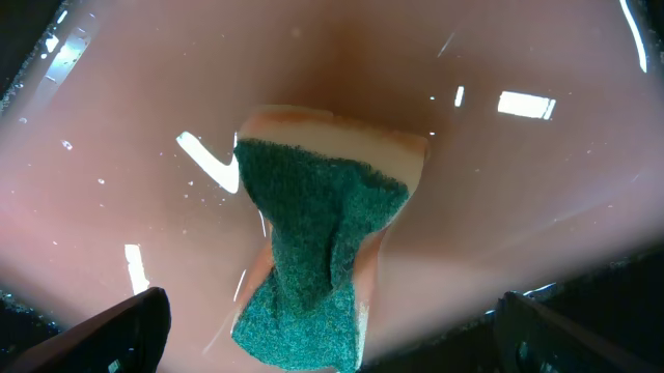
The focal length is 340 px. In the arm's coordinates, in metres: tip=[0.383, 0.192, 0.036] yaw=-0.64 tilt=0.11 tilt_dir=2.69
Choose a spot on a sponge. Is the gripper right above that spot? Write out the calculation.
Sponge: pixel (310, 258)
Spot straight below the gripper: (332, 287)
Error right in the picture ≈ -0.006 m
Error up in the picture ≈ 0.010 m
Picture right, in the arm's axes = (cos(yaw), sin(yaw)) = (cos(-0.64), sin(-0.64)) = (0.802, -0.597)
Picture up, in the arm's axes = (-sin(yaw), cos(yaw)) = (0.597, 0.802)
Move = error right × picture right + error up × picture up = -0.006 × (0.802, -0.597) + 0.010 × (0.597, 0.802) = (0.001, 0.012) m
Goal = tip + move = (0.383, 0.192) + (0.001, 0.012) = (0.384, 0.204) m
Distance to move = √(0.001² + 0.012²) = 0.012 m
Lined up (within 0.02 m)? 0.012 < 0.02, so yes
